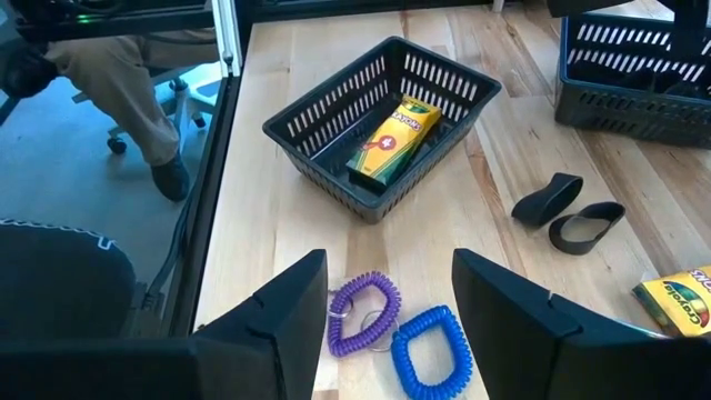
Determine how far the end effector tips are from the yellow crayon packet at (389, 137). -> 20.6 centimetres.
